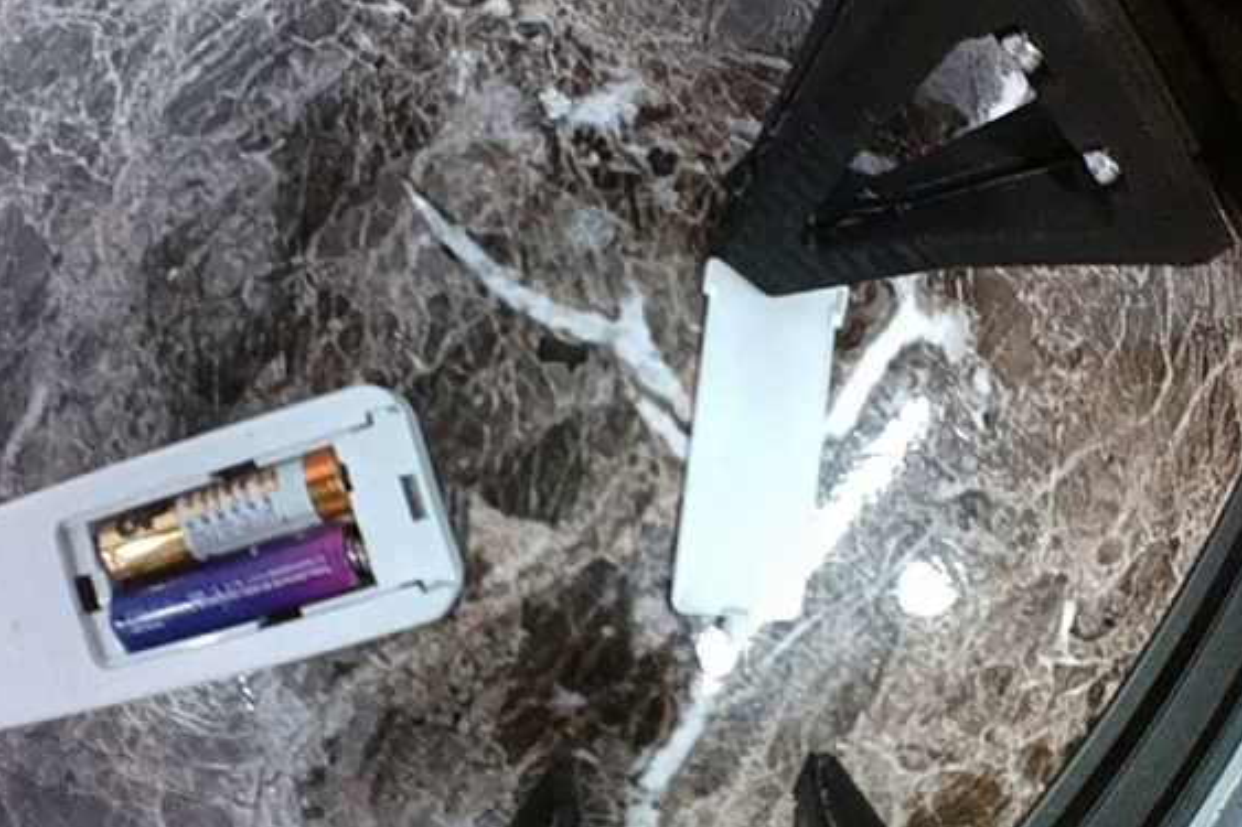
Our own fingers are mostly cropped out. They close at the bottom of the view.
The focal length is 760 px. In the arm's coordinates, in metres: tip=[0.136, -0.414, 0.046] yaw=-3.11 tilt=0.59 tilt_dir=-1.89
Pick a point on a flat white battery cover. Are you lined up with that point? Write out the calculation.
Flat white battery cover: pixel (753, 442)
Going straight down, the gripper lands at: (651, 720)
Offset right in the image ≈ 0.019 m
Offset up in the image ≈ 0.049 m
Image right, in the arm's axes = (cos(yaw), sin(yaw)) = (cos(-3.11), sin(-3.11)) = (-1.000, -0.032)
Image up, in the arm's axes = (-sin(yaw), cos(yaw)) = (0.032, -1.000)
Move = offset right × image right + offset up × image up = 0.019 × (-1.000, -0.032) + 0.049 × (0.032, -1.000) = (-0.017, -0.050) m
New position = tip + move = (0.136, -0.414) + (-0.017, -0.050) = (0.119, -0.464) m
Distance to move = √((-0.017)² + (-0.050)²) = 0.053 m
Lined up (within 0.02 m)? 0.053 ≥ 0.02, so no
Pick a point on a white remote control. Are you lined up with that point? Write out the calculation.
White remote control: pixel (210, 563)
Going straight down, the gripper lands at: (651, 720)
Offset right in the image ≈ -0.070 m
Offset up in the image ≈ 0.030 m
Image right, in the arm's axes = (cos(yaw), sin(yaw)) = (cos(-3.11), sin(-3.11)) = (-1.000, -0.032)
Image up, in the arm's axes = (-sin(yaw), cos(yaw)) = (0.032, -1.000)
Move = offset right × image right + offset up × image up = -0.070 × (-1.000, -0.032) + 0.030 × (0.032, -1.000) = (0.071, -0.028) m
New position = tip + move = (0.136, -0.414) + (0.071, -0.028) = (0.207, -0.442) m
Distance to move = √(0.071² + (-0.028)²) = 0.076 m
Lined up (within 0.02 m)? 0.076 ≥ 0.02, so no
